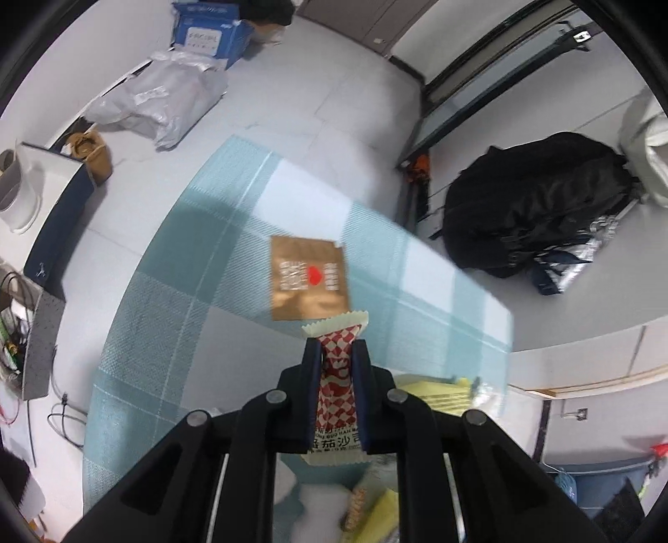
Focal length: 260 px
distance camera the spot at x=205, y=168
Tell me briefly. The spot at x=205, y=168 has a depth from the camera of 6.7 inches.
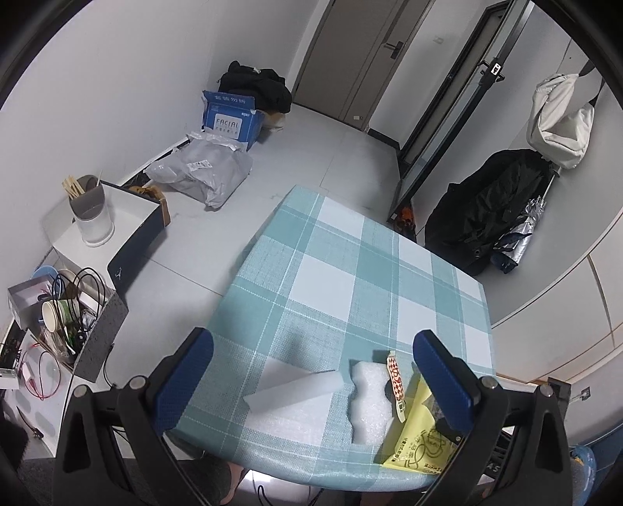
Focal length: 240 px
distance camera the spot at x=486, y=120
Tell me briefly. The spot at x=486, y=120 has a depth from the camera of 27.3 inches.
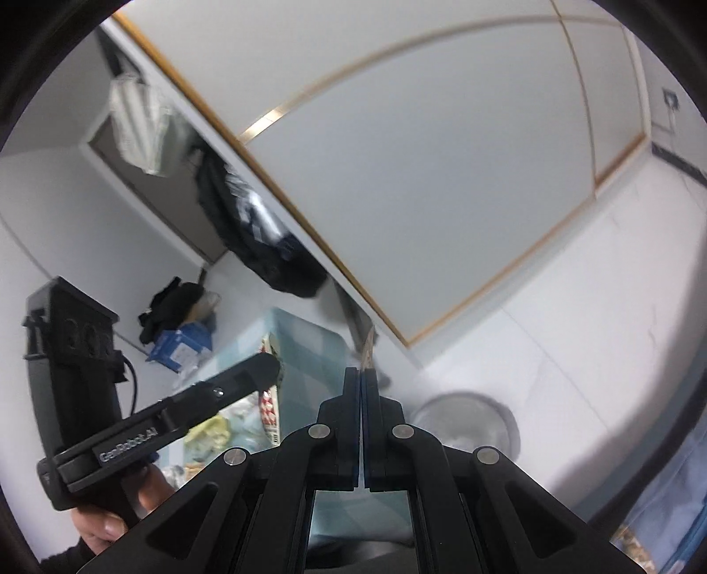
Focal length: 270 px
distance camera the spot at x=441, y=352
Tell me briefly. The spot at x=441, y=352 has a depth from the camera of 28.4 inches.
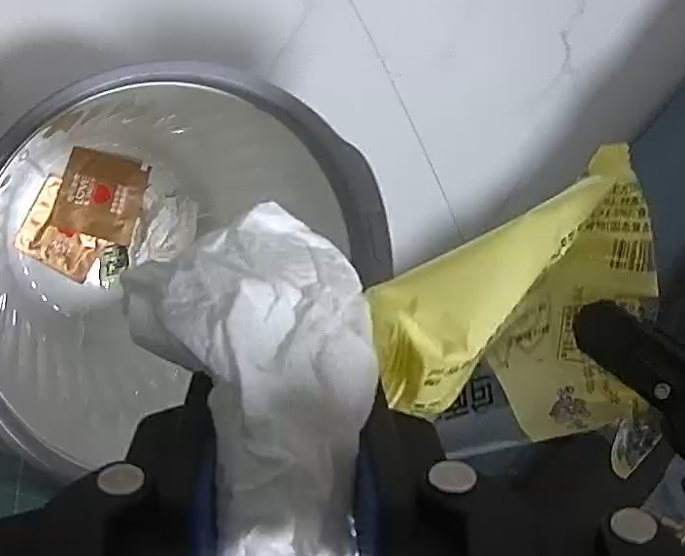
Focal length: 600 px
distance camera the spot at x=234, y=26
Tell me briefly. The spot at x=234, y=26 has a depth from the camera of 18.6 inches.
